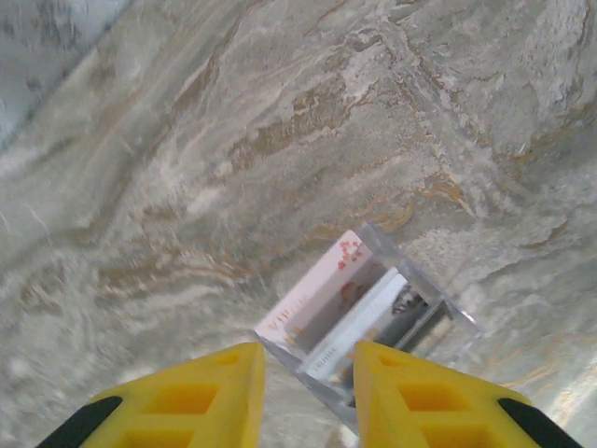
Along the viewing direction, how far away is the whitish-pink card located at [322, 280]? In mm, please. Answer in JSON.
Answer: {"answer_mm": 228}
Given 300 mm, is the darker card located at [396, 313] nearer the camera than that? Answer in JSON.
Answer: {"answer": true}
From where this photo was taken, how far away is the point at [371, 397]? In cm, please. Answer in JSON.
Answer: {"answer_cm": 6.9}
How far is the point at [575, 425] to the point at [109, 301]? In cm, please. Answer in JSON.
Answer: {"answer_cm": 36.8}
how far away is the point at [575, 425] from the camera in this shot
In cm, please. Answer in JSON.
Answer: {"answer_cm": 25.0}
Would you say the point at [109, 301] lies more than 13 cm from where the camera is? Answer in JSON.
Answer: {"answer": true}
